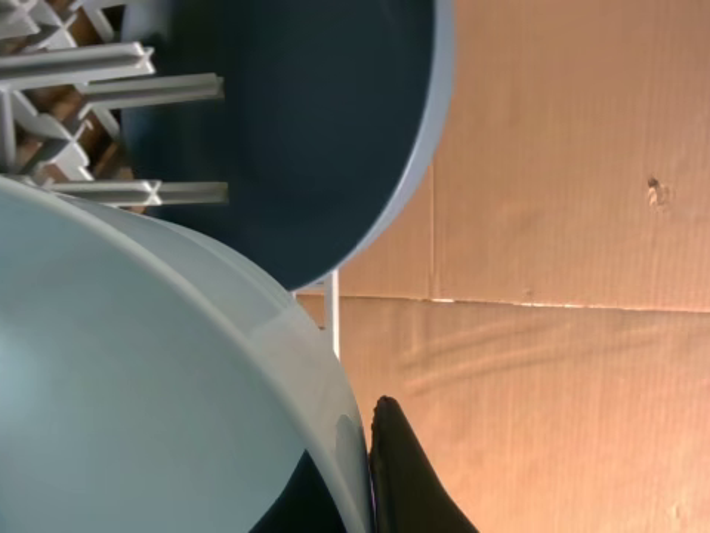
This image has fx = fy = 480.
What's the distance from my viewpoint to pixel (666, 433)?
As far as I can tell, pixel (666, 433) is 46.4cm from the camera.
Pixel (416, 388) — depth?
The camera is separated from pixel (416, 388) by 52.3cm.
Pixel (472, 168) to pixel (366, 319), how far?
The distance from pixel (472, 168) to pixel (366, 319) is 19.1cm.
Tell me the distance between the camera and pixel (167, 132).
In camera coordinates, pixel (167, 132) has a depth of 26.6cm.
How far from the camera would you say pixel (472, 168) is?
Pixel (472, 168) lies at roughly 45.7cm from the camera.
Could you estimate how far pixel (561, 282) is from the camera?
The distance between the lens and pixel (561, 282) is 45.9cm.
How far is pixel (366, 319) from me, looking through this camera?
As far as I can tell, pixel (366, 319) is 51.9cm from the camera.
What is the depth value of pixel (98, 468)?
Pixel (98, 468) has a depth from the camera of 14.2cm.
